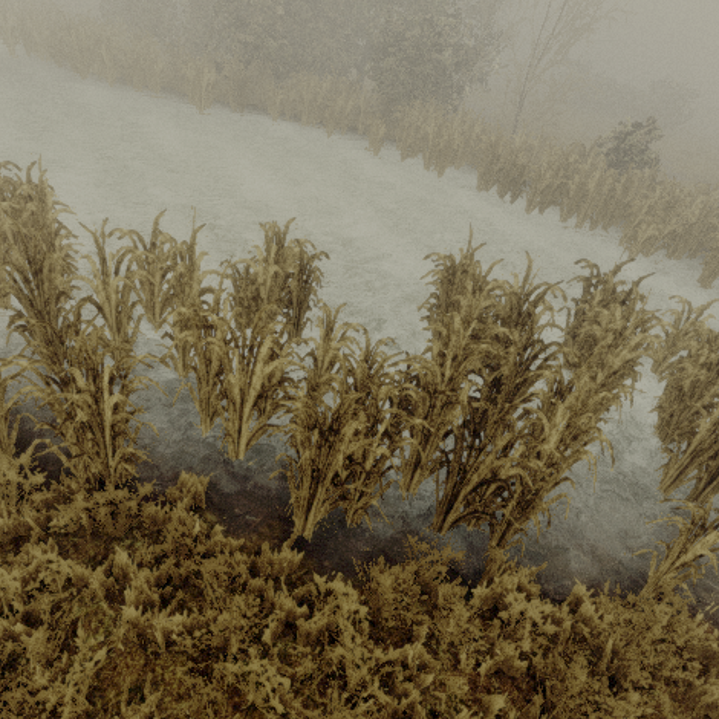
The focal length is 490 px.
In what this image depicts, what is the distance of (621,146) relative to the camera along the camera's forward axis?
58.6 ft

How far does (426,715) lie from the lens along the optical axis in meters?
3.79

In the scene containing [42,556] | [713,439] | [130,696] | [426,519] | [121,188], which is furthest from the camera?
[121,188]

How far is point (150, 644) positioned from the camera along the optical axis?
147 inches

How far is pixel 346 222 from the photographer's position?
1262cm

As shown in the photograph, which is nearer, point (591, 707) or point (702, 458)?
point (591, 707)

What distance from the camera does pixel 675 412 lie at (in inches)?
283

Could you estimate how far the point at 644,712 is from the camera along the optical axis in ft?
13.2

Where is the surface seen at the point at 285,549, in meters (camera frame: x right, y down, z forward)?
(-0.71, 1.79, 4.51)

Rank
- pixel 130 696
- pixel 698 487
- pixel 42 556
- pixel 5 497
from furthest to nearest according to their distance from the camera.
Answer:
pixel 698 487 > pixel 5 497 > pixel 42 556 > pixel 130 696

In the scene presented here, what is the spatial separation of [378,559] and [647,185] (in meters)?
15.5

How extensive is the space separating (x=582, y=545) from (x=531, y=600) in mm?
1572

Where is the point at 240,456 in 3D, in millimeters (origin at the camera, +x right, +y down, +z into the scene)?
(-1361, 1109, 5454)

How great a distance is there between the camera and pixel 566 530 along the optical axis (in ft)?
18.7

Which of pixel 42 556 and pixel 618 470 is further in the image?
pixel 618 470

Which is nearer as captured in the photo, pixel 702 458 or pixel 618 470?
pixel 702 458

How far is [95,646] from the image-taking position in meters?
3.65

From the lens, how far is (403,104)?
66.8 feet

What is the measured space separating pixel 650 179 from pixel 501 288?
11733mm

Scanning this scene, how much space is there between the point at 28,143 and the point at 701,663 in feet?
56.6

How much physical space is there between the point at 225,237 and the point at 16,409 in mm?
6144

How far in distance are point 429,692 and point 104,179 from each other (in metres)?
12.9
